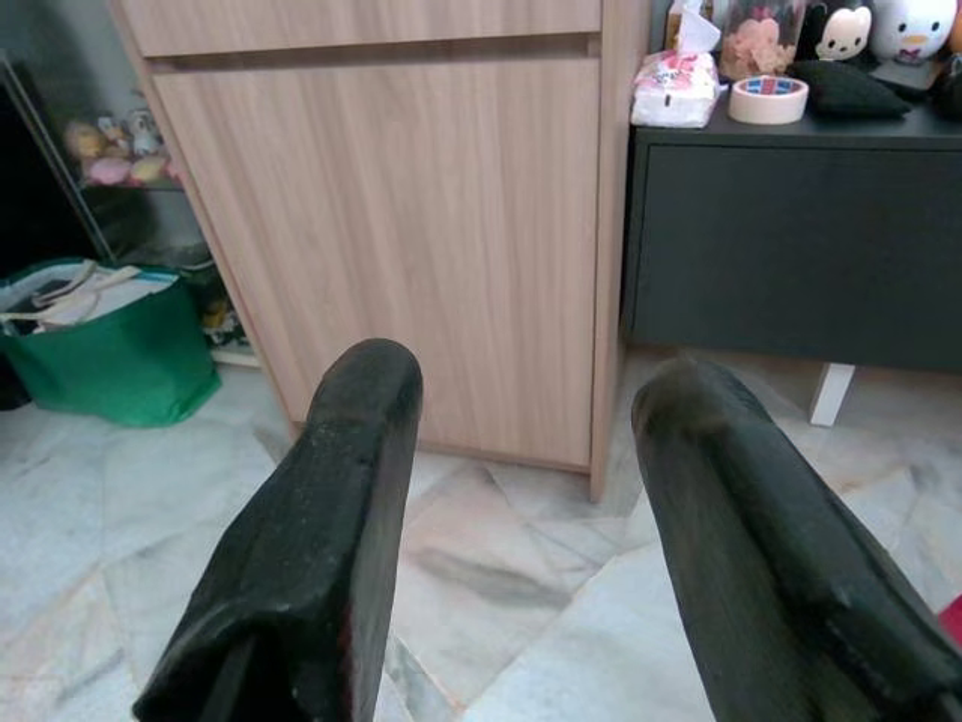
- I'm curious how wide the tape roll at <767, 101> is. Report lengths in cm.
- ~9.0 cm
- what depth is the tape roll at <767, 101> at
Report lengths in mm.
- ~731 mm
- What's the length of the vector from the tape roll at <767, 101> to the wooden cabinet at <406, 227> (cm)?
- ~46.9 cm
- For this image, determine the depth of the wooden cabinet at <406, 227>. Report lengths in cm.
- ~74.3 cm
